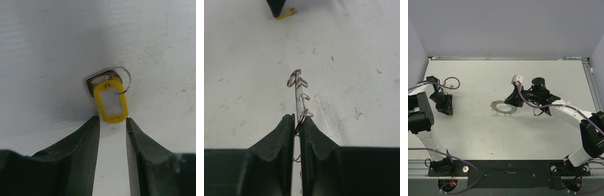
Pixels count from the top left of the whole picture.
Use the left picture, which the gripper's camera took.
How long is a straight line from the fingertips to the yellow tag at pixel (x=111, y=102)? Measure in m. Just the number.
0.019
